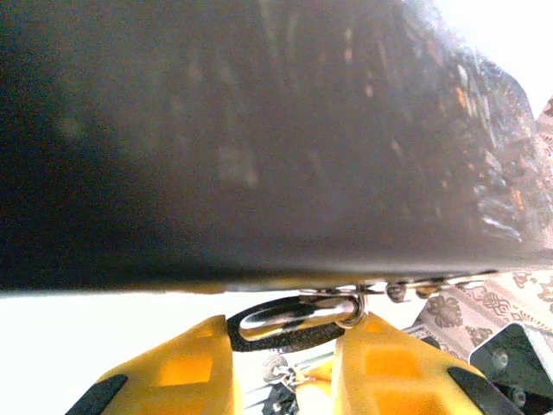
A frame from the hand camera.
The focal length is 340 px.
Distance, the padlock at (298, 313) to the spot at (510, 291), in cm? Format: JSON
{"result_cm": 66.5}
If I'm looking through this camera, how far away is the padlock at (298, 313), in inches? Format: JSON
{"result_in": 3.1}
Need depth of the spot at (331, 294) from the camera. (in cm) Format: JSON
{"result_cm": 8.3}
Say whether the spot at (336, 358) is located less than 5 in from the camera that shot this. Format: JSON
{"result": true}
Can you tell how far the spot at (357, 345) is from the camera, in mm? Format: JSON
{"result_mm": 72}
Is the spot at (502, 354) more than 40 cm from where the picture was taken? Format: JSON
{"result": false}
